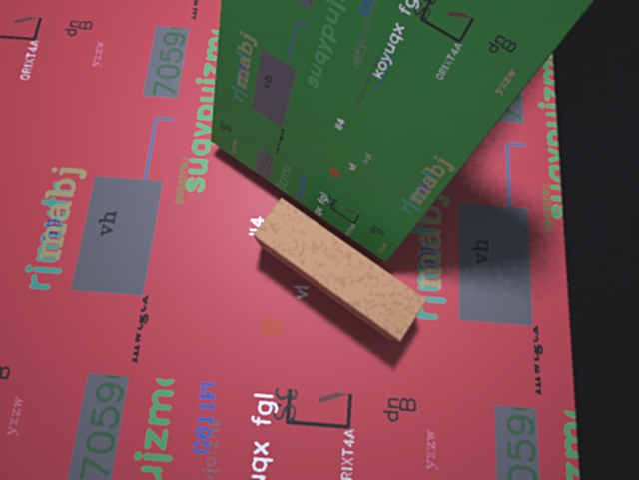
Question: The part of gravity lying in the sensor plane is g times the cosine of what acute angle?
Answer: 77 degrees.

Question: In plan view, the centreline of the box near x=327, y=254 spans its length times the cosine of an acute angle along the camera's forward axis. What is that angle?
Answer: 56 degrees.

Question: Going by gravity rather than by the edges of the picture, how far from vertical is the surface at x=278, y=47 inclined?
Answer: 28 degrees.

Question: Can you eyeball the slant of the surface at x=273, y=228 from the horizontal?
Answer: 0 degrees.

